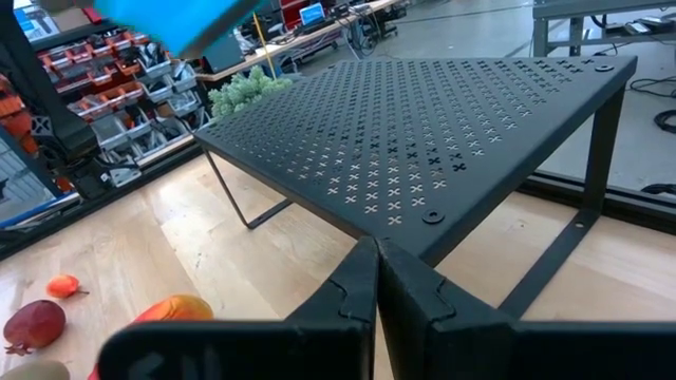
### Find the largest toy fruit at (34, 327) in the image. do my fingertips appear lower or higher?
higher

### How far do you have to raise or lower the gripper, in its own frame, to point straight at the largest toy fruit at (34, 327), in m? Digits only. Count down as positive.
0.196

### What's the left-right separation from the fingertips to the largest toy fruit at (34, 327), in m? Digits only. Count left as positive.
0.326

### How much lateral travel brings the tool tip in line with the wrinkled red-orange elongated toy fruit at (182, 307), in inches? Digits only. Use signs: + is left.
5.7

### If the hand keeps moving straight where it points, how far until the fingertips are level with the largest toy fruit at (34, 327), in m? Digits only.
0.179

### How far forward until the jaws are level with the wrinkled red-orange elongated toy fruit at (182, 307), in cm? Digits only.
13.6

